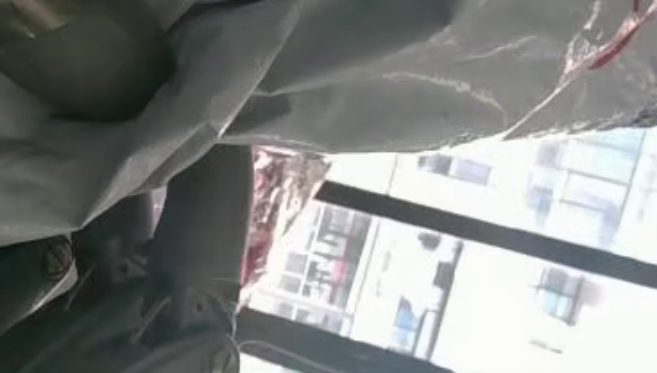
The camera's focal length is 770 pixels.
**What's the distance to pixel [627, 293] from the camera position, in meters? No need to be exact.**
3.0 m

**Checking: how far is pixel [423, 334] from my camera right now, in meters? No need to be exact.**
3.1 m

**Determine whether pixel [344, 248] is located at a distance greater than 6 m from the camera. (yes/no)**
No

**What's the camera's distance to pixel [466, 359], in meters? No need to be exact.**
3.0 m

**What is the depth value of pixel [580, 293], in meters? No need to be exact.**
3.0 m

